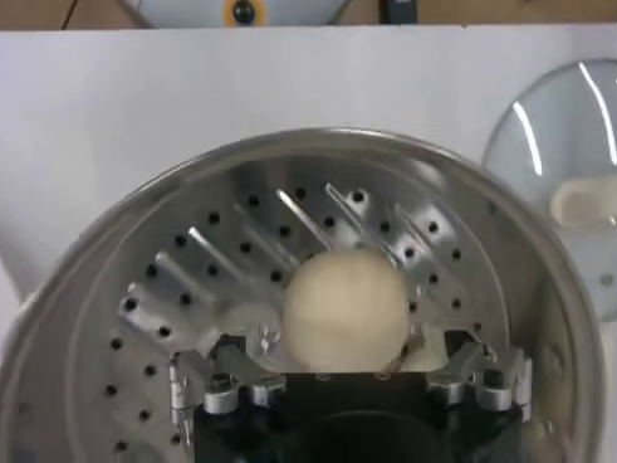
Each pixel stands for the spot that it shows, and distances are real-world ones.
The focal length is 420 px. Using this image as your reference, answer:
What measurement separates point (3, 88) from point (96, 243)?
27.2 centimetres

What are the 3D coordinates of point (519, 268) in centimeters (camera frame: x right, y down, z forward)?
(13.2, 2.3, 25.3)

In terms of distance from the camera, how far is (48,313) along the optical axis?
187 mm

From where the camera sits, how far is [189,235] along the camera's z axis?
0.237 meters

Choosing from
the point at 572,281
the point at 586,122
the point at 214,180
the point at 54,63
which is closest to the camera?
the point at 572,281

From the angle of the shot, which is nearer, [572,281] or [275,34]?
[572,281]

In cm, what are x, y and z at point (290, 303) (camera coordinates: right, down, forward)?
(-0.9, 4.0, 22.7)

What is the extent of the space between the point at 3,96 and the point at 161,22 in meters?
0.561

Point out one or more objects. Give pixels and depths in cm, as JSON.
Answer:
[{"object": "baozi", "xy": [346, 306], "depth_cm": 21.4}]

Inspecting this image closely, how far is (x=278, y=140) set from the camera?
171 millimetres

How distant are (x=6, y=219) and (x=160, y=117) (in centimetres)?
15.4

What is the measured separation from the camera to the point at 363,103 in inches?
15.53

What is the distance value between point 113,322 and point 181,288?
4.1cm

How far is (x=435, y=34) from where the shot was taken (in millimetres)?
401

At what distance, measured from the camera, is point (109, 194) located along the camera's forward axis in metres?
0.366

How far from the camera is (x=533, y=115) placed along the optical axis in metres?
0.426

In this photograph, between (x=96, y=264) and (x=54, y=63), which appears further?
(x=54, y=63)

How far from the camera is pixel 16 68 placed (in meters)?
0.344
